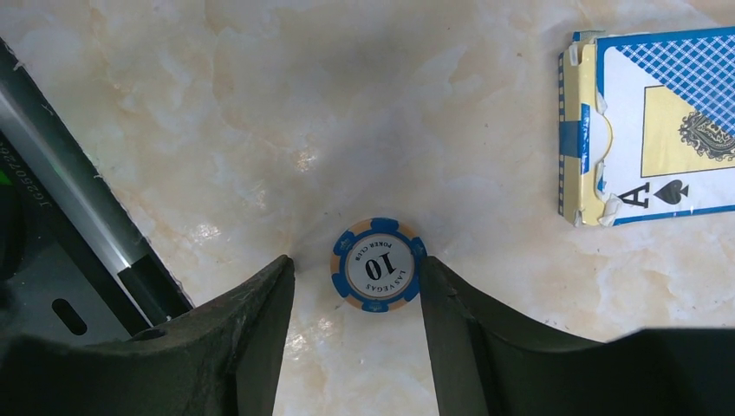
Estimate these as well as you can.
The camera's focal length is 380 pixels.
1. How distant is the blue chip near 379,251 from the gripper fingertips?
My estimate: 1.0 cm.
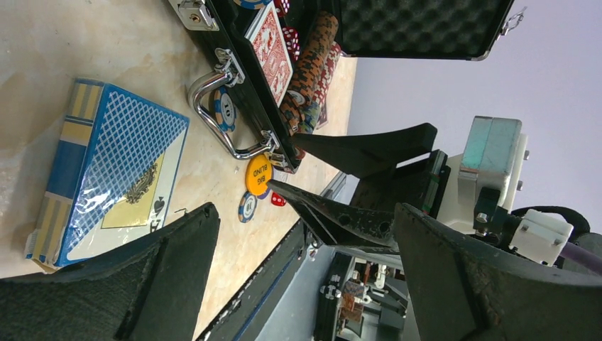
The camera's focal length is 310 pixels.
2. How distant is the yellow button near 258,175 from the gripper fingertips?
My estimate: 21.5 cm.
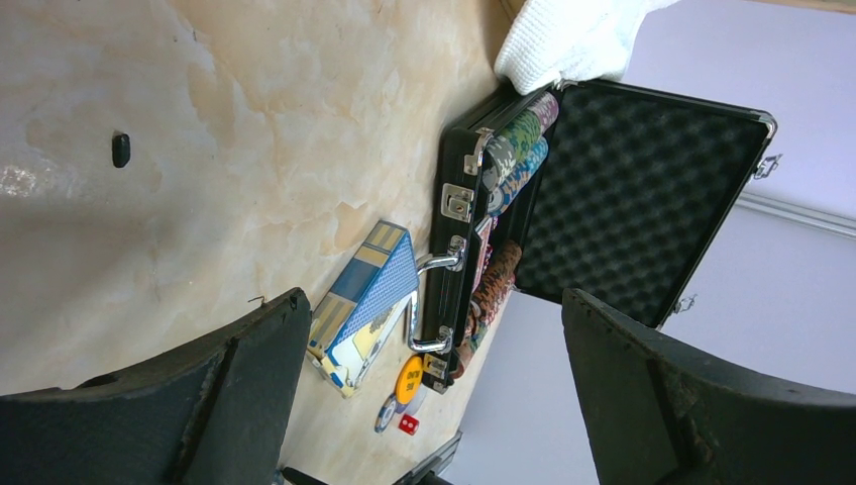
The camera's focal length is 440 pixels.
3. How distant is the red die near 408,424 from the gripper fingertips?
My estimate: 38.0 cm.
